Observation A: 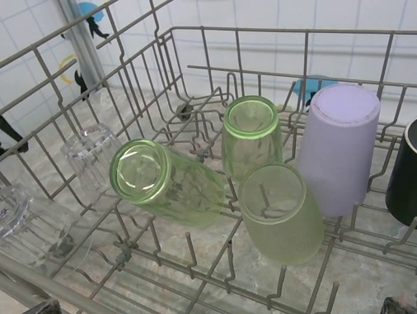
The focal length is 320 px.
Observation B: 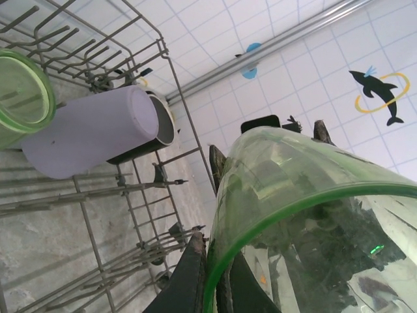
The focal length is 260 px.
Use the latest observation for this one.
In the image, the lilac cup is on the left.
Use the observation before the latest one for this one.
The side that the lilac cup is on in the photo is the right.
